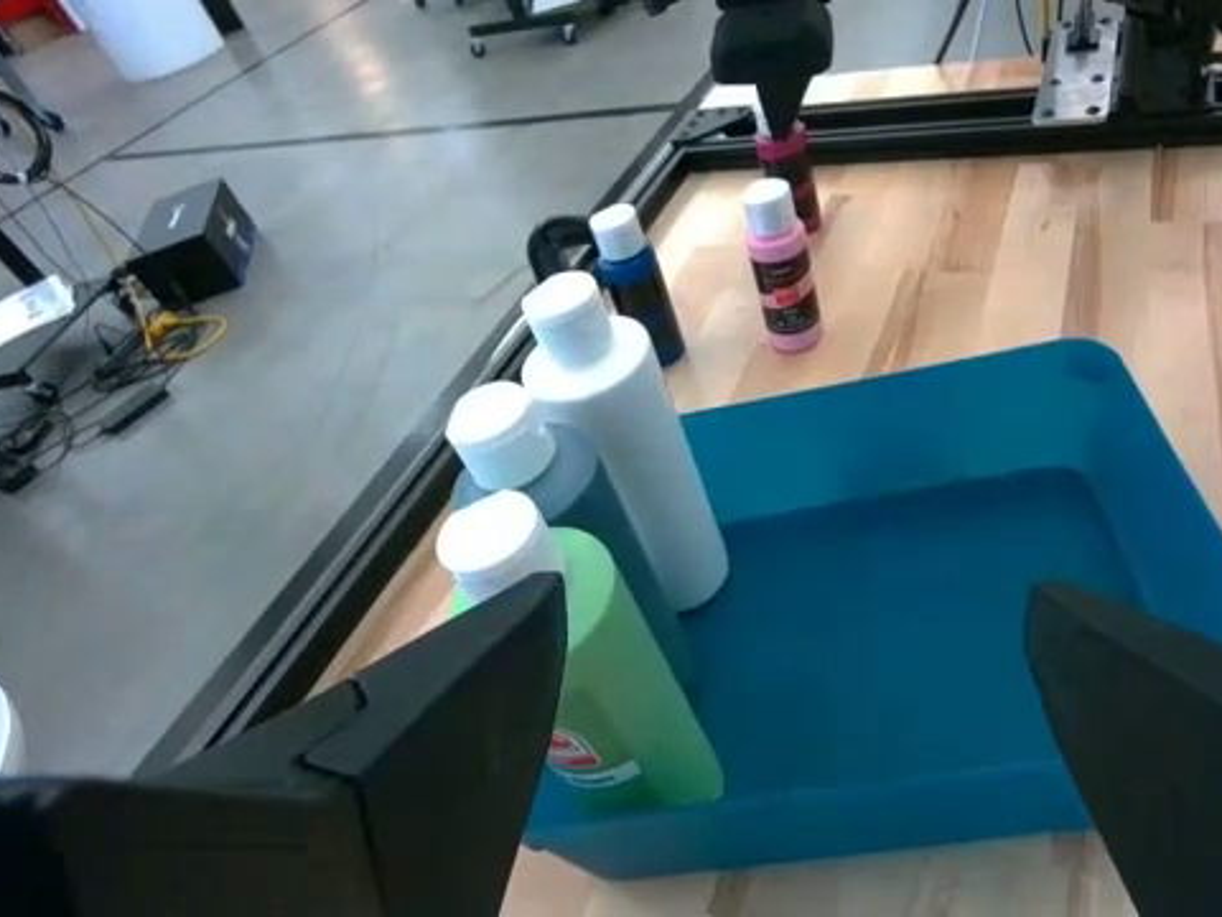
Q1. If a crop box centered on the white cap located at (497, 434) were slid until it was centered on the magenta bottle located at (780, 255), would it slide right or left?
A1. Right

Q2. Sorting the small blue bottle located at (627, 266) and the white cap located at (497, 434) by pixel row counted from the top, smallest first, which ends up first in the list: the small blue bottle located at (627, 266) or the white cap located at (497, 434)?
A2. The small blue bottle

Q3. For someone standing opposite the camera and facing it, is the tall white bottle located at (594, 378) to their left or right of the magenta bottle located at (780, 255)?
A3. Right

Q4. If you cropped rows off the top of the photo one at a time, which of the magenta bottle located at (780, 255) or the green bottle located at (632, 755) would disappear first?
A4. The magenta bottle

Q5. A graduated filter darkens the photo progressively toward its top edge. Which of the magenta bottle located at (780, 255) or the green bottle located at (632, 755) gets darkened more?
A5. The magenta bottle

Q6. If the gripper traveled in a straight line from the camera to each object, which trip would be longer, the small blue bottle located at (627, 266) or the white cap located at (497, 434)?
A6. The small blue bottle

